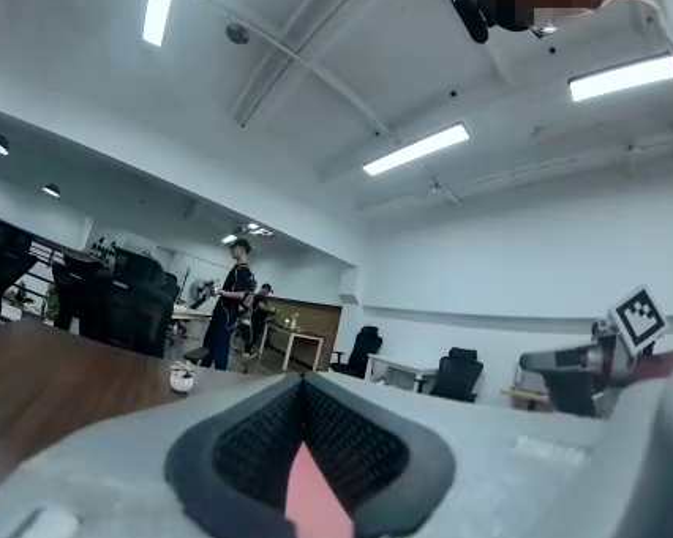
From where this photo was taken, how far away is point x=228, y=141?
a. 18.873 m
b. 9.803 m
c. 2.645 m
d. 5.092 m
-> c
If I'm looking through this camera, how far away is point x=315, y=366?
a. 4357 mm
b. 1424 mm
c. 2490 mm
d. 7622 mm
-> a
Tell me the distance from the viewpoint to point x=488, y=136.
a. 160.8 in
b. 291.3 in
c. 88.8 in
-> c
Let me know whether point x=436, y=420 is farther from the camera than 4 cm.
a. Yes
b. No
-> a
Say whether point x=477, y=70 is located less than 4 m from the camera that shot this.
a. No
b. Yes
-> b
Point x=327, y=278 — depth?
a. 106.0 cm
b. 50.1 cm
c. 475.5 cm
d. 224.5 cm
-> c
